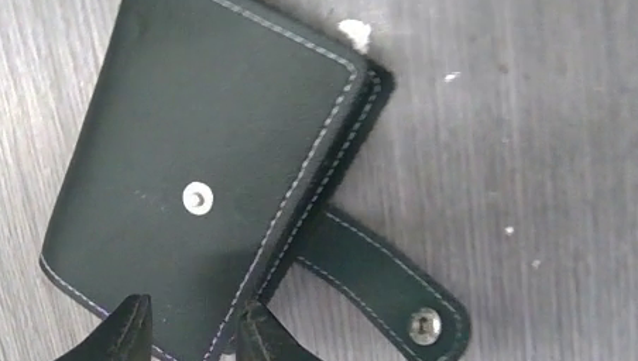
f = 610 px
distance from camera to pixel 177,74 in millimetres? Tell me briefly. I'd say 161 mm.
distance from camera to pixel 398,274 in millimetres? Tell me briefly. I'd say 176 mm.
distance from camera to pixel 453,175 in millimetres? Tell me briefly. I'd say 178 mm.
distance from camera to pixel 442,323 in millimetres? Tell me briefly. I'd say 162 mm.
distance from camera to pixel 154,347 in millimetres? Tell me briefly. I'd say 177 mm.
distance from camera to pixel 367,195 in millimetres? Tell me briefly. I'd say 183 mm.
